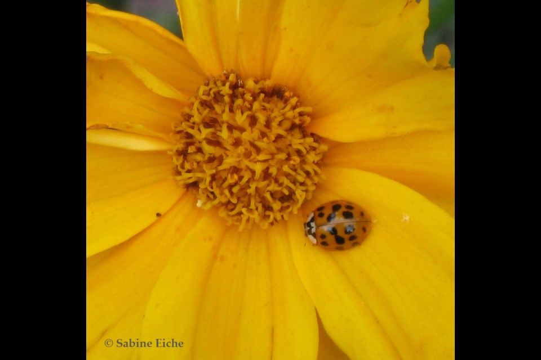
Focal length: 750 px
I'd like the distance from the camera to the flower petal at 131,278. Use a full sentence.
From where the picture was taken, the flower petal at 131,278 is about 8.1 cm away.
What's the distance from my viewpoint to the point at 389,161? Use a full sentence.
The camera is separated from the point at 389,161 by 7.9 cm.
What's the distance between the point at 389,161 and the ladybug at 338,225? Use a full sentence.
Going straight from the point at 389,161 to the ladybug at 338,225 covers 0.9 cm.
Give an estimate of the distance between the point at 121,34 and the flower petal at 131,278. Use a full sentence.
The segment joining the point at 121,34 and the flower petal at 131,278 has a length of 2.6 cm.
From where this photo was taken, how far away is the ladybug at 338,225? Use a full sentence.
From the viewpoint of this photo, the ladybug at 338,225 is 7.6 cm away.
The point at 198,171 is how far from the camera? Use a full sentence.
Looking through the camera, the point at 198,171 is about 8.0 cm away.
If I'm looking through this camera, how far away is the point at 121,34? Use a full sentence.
The distance from the camera to the point at 121,34 comes out to 7.8 cm.
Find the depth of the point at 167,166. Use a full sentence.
The distance from the camera to the point at 167,166 comes out to 8.3 cm.
